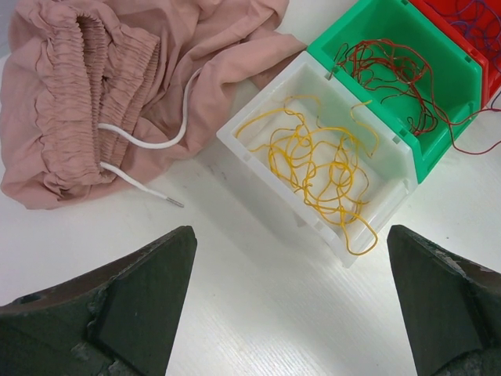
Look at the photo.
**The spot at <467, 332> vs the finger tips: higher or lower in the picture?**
lower

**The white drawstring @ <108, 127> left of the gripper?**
yep

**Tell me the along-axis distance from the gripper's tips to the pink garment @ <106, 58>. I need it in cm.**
20.5 cm

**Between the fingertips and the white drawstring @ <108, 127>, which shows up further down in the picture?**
the fingertips

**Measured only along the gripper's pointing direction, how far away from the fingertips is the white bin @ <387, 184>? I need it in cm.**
15.2 cm

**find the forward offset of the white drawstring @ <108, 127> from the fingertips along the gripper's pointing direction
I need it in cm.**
16.3 cm

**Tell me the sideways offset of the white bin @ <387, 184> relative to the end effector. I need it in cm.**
right 10.2 cm

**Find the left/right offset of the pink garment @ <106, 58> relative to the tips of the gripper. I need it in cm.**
left 16.8 cm

